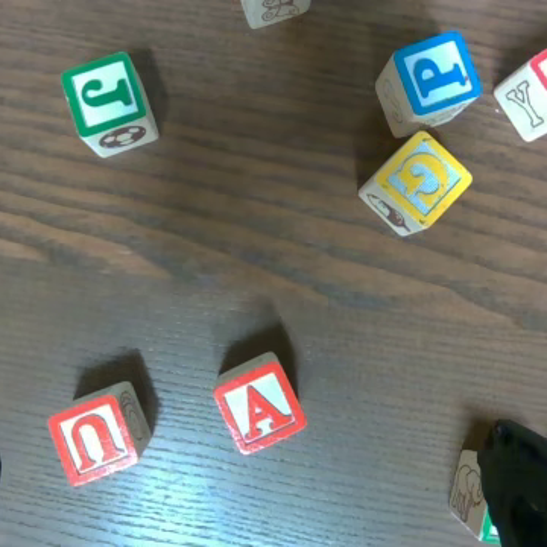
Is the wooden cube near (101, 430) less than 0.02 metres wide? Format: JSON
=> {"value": false}
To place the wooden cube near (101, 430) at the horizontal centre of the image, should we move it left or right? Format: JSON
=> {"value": "right"}
